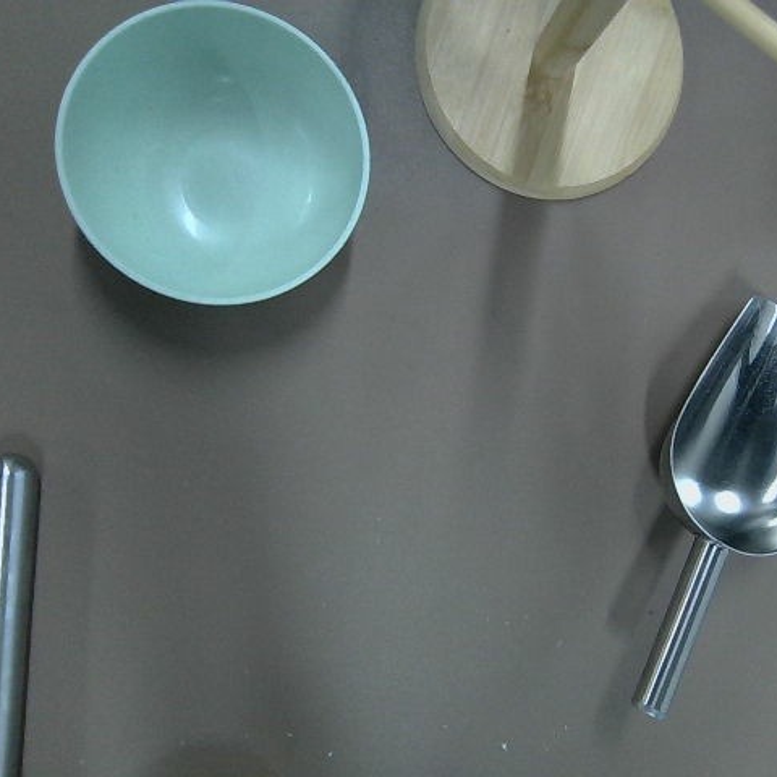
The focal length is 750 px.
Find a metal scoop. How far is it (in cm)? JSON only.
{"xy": [747, 457], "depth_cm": 42.0}
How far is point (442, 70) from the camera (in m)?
0.395
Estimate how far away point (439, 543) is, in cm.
41.5
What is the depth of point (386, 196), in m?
0.403
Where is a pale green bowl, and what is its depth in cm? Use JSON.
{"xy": [211, 138], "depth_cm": 37.9}
